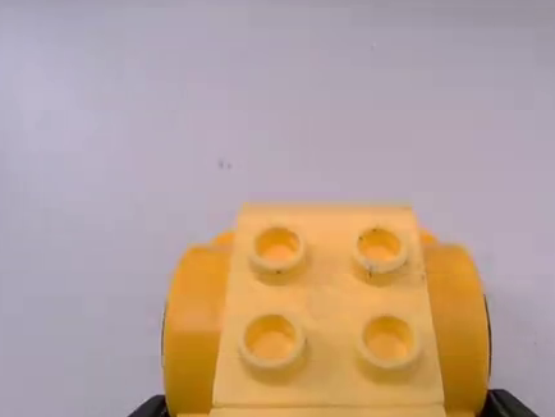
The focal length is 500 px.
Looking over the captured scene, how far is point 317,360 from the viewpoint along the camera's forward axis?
0.067 m

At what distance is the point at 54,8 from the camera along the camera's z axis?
22.6 cm

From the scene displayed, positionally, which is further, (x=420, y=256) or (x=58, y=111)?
(x=58, y=111)

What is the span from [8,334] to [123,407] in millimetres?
36

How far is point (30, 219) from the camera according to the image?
14.6cm

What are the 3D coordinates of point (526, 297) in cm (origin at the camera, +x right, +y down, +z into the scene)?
(6.0, 2.1, 11.4)

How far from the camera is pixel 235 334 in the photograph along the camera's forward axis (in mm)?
70

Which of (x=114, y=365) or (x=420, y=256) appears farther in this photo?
(x=114, y=365)

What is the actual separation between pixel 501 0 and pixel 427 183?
115 mm

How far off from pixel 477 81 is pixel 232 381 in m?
0.146

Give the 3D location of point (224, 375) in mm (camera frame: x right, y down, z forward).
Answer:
(-7, 22, 67)

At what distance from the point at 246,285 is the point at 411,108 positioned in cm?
11.2

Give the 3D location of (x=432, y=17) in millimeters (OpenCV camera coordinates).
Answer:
(63, -77, 201)

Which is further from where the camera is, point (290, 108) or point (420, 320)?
point (290, 108)

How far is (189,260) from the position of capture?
91mm

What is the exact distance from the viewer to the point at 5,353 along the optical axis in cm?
11.9

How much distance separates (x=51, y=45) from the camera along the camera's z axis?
0.675 ft

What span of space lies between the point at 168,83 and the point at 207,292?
0.117 meters

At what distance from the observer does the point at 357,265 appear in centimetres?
7.3

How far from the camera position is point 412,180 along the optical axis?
5.61 inches

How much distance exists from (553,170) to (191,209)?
0.346 feet

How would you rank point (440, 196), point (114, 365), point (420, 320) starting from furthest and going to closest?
point (440, 196) → point (114, 365) → point (420, 320)

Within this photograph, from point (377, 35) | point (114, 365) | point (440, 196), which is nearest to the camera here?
point (114, 365)
